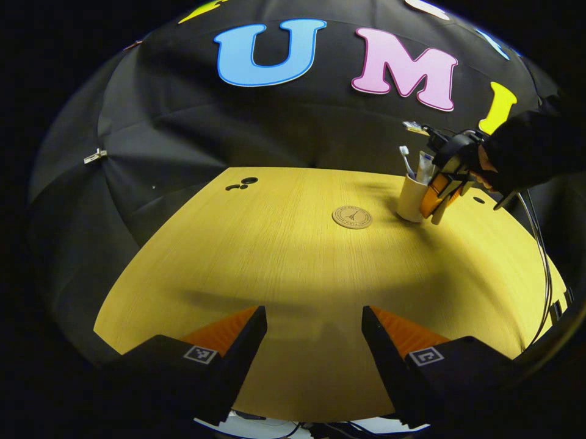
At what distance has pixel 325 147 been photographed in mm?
593

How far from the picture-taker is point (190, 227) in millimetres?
388

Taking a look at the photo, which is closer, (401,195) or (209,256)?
(209,256)

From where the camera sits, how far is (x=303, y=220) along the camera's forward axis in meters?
0.398

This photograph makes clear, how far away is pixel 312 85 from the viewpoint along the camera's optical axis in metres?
0.438

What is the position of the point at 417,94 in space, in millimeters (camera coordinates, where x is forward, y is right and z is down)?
(396, 369, -455)

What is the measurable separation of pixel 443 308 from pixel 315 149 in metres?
0.599

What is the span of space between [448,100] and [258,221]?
2.404 ft

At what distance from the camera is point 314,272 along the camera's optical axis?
0.282 m

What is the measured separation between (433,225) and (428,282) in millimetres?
194

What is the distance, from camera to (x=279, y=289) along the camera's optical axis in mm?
257

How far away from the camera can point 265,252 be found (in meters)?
0.324

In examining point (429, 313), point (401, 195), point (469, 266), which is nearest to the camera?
point (429, 313)

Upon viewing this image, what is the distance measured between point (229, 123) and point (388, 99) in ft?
1.651

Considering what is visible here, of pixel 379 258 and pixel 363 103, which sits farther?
pixel 363 103

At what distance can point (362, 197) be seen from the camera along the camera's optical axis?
0.478 metres

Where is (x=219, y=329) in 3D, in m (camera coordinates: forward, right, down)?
(0.102, -0.051, 0.080)

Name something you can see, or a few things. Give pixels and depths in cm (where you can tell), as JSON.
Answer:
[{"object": "table", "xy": [268, 262], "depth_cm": 30.3}, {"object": "round coaster", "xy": [353, 217], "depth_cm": 40.2}, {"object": "pale cup", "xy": [411, 200], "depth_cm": 35.9}, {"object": "toothbrush", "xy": [404, 153]}]
